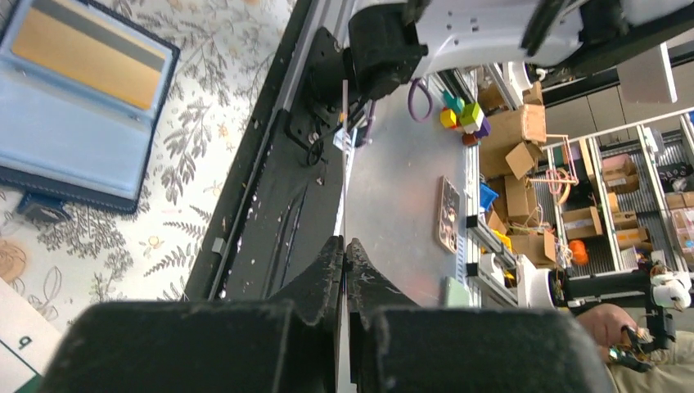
Prompt: How far does the spot at (69,106) lie from the point of view of this shot in millimeters? Digits only.
Response: 244

Prompt: Which of the spot at (236,22) and the spot at (344,139) is at the greater distance from the camera?
Response: spot at (344,139)

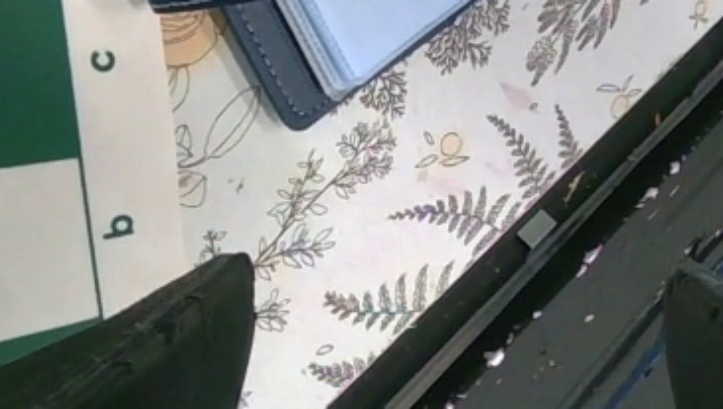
Prompt: How far does the spot at (176,188) lie from the point of view of this shot in millimeters? Digits only.
Response: 203

Prompt: Which of the spot at (281,279) and the spot at (672,99) is at the greater distance from the camera?
Response: spot at (672,99)

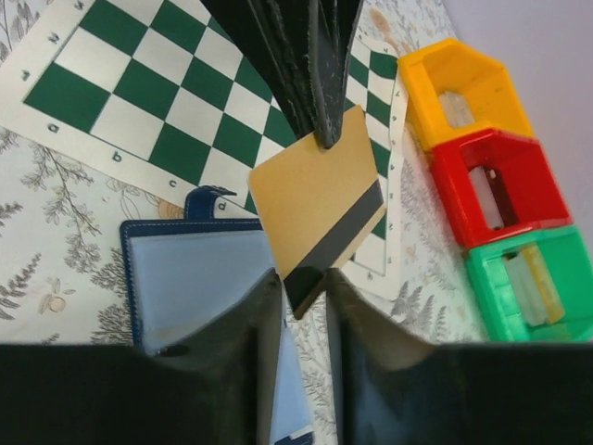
Prompt: How far does the spot at (486,91) lie from the point of view of this shot in millimeters? Digits only.
Response: 557

Prompt: Which of the spot at (466,128) and the spot at (243,138) is at the greater distance from the camera?
Response: spot at (466,128)

